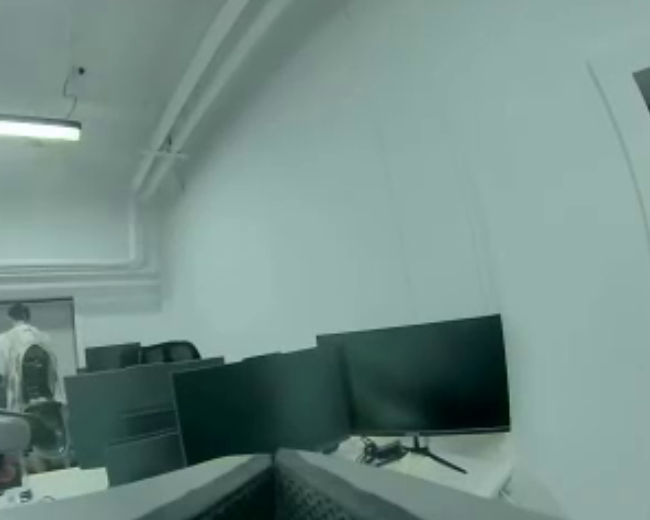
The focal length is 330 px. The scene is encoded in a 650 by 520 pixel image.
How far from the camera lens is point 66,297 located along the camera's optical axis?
9.409 feet

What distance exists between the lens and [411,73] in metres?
1.231

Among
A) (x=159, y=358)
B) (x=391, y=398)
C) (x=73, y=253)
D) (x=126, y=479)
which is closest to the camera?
(x=126, y=479)

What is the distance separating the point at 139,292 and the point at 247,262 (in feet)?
6.662

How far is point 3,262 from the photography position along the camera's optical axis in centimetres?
212.5

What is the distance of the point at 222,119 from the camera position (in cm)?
248.4

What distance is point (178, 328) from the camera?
3.248 m

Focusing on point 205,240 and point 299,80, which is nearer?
point 299,80

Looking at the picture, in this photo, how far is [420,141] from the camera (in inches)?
47.82

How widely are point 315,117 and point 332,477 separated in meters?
1.779

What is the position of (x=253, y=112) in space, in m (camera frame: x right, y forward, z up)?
(-0.462, 2.125, 1.002)

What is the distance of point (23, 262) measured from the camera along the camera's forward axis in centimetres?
225.1

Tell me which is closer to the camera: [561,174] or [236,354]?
[561,174]

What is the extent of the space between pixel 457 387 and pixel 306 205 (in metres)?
1.126

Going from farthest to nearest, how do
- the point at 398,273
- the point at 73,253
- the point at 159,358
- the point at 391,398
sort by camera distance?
the point at 73,253, the point at 159,358, the point at 398,273, the point at 391,398

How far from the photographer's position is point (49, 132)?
1812mm

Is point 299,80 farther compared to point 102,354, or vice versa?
point 102,354

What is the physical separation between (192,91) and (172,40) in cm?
66.3

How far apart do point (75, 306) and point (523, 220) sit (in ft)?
12.514

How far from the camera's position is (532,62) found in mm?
894

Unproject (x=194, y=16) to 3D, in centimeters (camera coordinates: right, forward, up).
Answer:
(-86.4, 196.6, 174.8)

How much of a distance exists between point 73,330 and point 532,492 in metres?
3.920

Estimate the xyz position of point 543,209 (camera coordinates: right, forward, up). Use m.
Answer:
(0.636, 0.898, 0.153)
